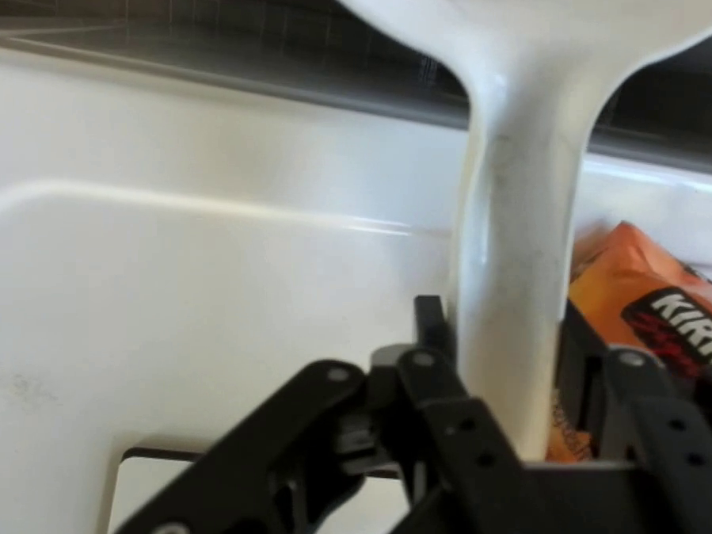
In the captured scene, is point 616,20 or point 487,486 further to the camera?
point 616,20

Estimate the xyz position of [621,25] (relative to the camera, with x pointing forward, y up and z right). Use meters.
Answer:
(0.145, 0.061, 0.068)

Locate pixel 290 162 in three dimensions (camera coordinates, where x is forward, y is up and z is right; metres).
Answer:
(0.202, 0.036, -0.023)

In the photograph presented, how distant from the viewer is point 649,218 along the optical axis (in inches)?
9.21

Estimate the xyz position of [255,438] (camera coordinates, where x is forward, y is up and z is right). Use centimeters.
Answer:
(10.0, -2.9, -1.7)

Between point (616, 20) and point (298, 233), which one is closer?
point (616, 20)

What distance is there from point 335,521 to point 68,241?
16.6 centimetres

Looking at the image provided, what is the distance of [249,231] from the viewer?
8.27 inches

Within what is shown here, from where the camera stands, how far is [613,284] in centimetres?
19.6

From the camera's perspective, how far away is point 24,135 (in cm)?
18.5

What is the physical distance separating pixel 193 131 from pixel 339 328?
0.09 m

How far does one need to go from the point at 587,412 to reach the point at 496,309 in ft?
0.12

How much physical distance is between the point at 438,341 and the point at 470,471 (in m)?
0.06

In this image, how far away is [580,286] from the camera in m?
0.21

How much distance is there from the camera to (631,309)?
18.3 cm

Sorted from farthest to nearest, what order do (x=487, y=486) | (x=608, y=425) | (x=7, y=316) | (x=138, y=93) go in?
(x=7, y=316)
(x=138, y=93)
(x=608, y=425)
(x=487, y=486)

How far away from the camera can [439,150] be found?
210mm

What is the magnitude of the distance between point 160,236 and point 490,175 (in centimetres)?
11.7

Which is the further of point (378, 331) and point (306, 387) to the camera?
point (378, 331)

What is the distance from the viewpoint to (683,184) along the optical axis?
23.2 cm

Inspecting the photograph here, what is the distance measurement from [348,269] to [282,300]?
0.03 meters

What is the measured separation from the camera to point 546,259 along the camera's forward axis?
153mm

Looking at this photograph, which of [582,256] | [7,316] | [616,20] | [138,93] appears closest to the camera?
[616,20]
